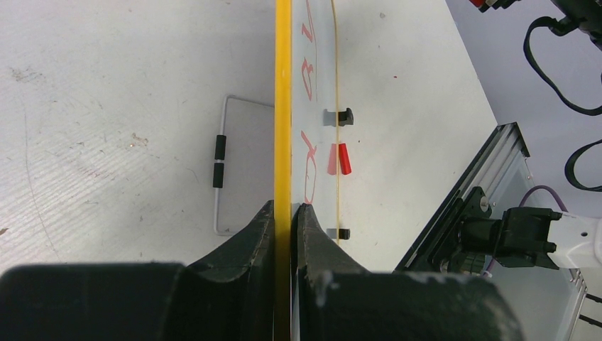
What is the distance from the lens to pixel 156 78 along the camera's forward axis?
0.992ft

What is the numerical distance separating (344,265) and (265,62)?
1.097 ft

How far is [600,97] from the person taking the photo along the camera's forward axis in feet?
1.783

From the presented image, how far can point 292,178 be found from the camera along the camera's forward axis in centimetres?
12.1

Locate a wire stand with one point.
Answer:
[220, 161]

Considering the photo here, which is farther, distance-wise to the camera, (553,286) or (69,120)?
(553,286)

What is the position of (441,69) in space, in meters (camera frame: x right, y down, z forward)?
(0.259, -0.191, 0.554)

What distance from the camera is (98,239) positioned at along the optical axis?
27.2cm

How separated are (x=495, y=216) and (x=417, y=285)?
0.718m

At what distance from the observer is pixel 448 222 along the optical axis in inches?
21.00

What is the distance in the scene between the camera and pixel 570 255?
15.55 inches

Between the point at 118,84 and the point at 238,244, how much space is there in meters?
0.266

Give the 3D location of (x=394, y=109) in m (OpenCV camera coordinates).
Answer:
(0.150, -0.103, 0.483)

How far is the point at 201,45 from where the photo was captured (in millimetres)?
327

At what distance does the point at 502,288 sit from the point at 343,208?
1.505ft

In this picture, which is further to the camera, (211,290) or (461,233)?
(461,233)

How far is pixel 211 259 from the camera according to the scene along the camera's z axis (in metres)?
0.079

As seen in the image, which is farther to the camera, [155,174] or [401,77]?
[401,77]
